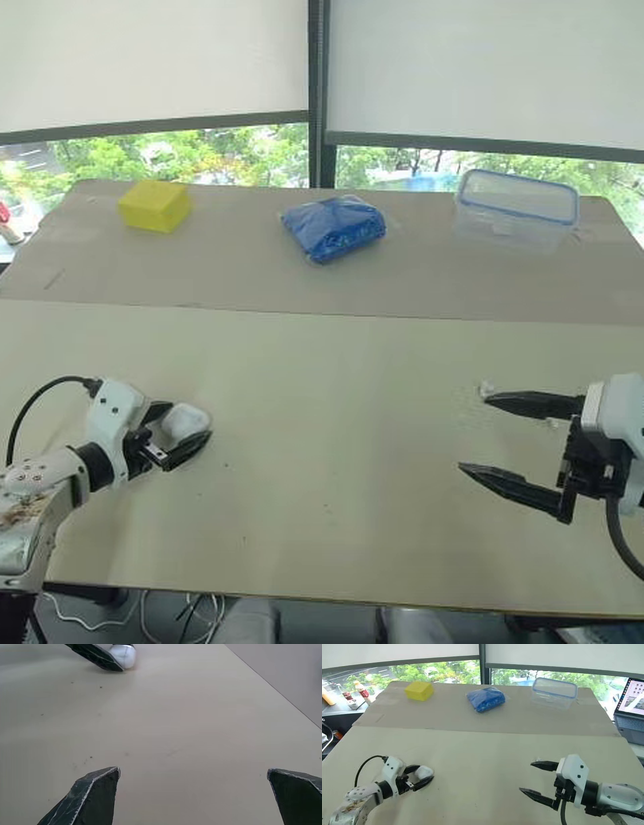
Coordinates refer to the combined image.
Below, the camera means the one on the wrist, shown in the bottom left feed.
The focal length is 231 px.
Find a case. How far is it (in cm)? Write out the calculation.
Position in the image: (125, 654)
Opposite edges: (117, 644), (133, 664)
Apparent size = sqrt((133 - 117)^2 + (664 - 644)^2) = 26 px
True size: about 4.3 cm
Distance = focal length * true size / apparent size = 231 * 4.3 / 26 = 38.2 cm
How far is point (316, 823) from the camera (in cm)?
7.1
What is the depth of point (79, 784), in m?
0.075
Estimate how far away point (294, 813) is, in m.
0.084
